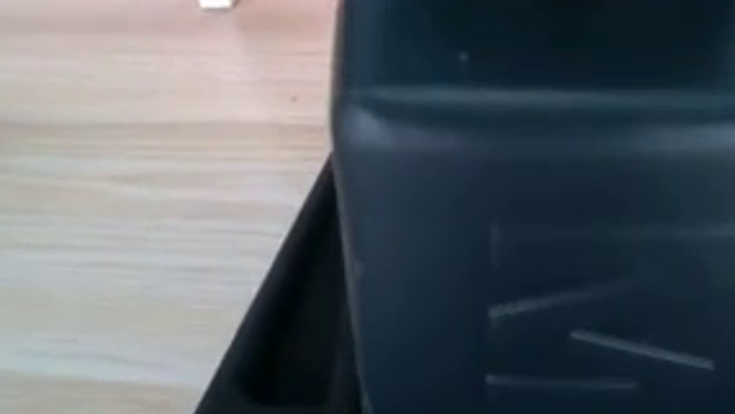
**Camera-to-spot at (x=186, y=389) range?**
Close to 253 millimetres.

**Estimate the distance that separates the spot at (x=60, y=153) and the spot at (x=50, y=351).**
My estimate is 125 millimetres.

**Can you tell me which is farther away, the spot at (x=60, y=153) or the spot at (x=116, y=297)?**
Looks like the spot at (x=60, y=153).

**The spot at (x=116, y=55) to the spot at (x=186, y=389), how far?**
Roughly 247 millimetres.

